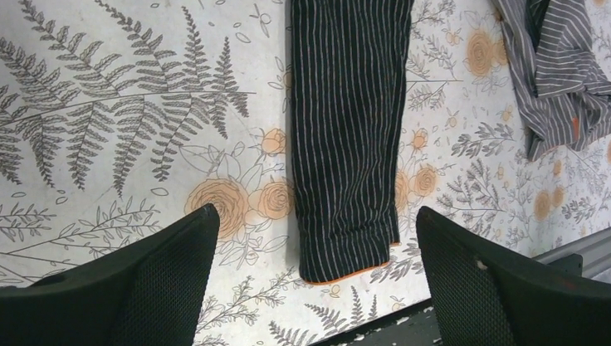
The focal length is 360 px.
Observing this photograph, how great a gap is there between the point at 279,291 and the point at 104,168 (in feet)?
0.452

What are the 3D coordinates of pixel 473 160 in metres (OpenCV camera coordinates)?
(0.170, -0.013, 0.351)

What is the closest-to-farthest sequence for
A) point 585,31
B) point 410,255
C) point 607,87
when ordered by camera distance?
point 410,255, point 585,31, point 607,87

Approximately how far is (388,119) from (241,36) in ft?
0.379

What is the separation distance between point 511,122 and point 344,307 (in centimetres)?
27.2

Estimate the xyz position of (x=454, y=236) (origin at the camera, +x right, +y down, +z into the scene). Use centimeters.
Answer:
(4.6, 1.9, 10.8)

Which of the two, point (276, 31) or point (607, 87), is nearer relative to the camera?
point (276, 31)

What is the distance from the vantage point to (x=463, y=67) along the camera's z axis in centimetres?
33.0

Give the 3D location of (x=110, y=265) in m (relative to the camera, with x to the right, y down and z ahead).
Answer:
(-0.046, 0.022, 0.087)

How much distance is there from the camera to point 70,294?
0.065 metres

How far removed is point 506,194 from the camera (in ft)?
1.273

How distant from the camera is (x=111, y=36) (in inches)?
7.42

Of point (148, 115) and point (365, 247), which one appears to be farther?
point (365, 247)

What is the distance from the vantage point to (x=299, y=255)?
0.260 m

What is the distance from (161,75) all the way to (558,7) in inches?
15.13

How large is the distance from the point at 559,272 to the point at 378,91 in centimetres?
19.2

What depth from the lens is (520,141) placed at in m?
0.390

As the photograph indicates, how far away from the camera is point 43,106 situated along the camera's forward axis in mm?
178

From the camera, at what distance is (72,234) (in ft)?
0.621

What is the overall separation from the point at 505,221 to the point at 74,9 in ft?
1.391

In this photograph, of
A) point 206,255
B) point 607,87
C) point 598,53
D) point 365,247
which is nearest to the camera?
point 206,255

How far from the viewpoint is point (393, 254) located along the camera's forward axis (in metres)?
0.307
